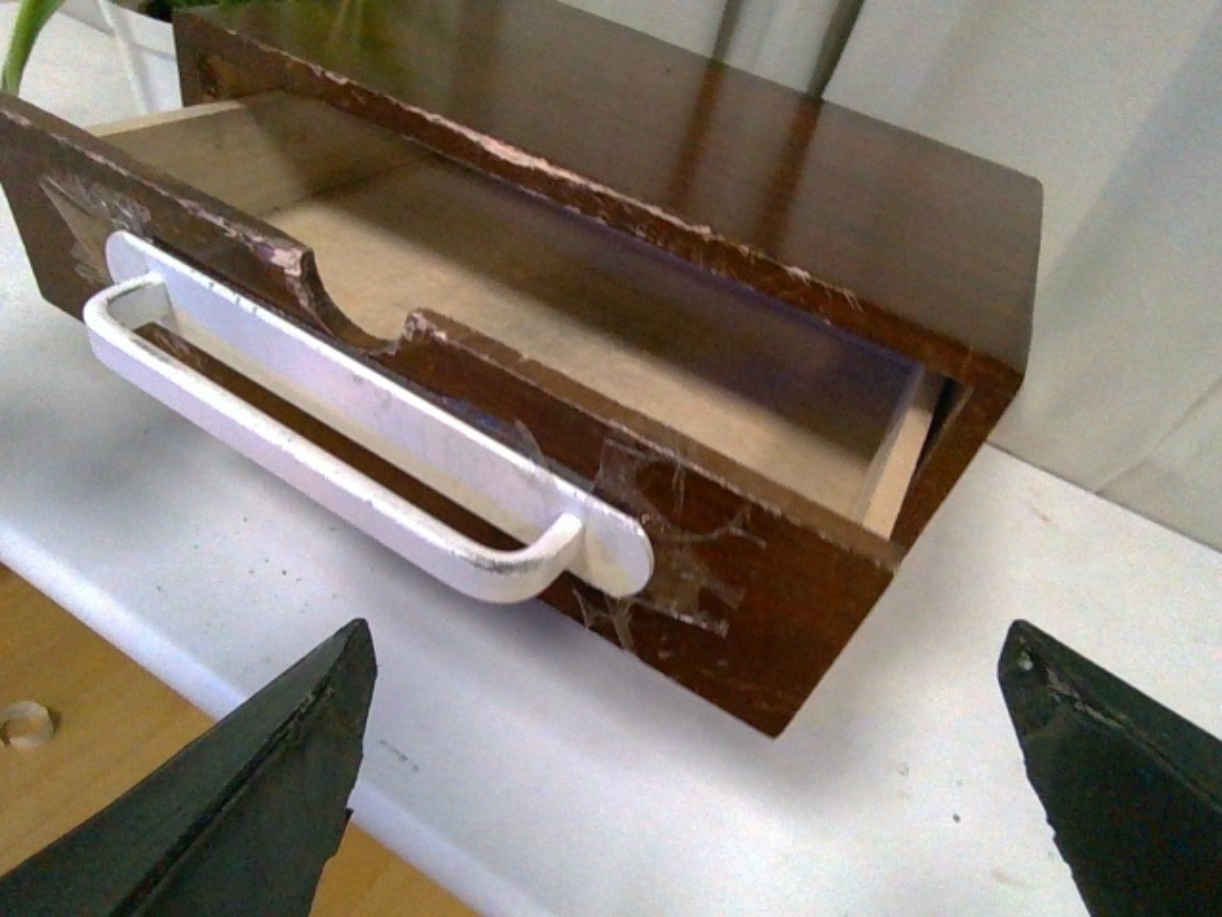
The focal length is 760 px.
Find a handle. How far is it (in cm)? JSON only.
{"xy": [613, 562], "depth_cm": 20.8}
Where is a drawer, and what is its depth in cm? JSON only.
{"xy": [778, 447], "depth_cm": 31.9}
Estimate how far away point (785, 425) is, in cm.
33.4
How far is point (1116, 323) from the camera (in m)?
0.51
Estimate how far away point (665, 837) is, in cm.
31.9
